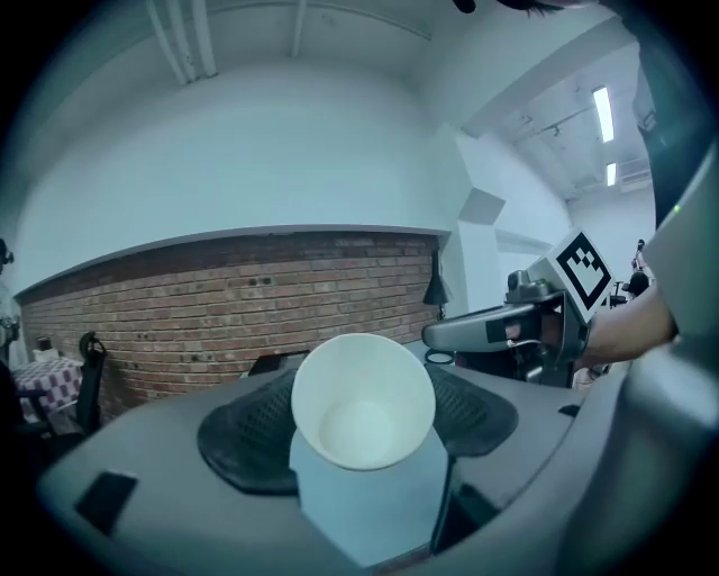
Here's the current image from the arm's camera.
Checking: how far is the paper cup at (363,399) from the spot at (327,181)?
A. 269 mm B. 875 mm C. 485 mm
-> B.
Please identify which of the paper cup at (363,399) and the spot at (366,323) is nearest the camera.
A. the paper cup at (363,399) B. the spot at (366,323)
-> A.
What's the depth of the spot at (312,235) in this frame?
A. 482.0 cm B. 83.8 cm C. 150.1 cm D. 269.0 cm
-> B.
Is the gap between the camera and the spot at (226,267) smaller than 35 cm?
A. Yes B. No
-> B.
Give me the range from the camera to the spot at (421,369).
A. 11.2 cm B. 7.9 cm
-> B.
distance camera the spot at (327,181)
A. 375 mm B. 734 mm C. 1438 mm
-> B.
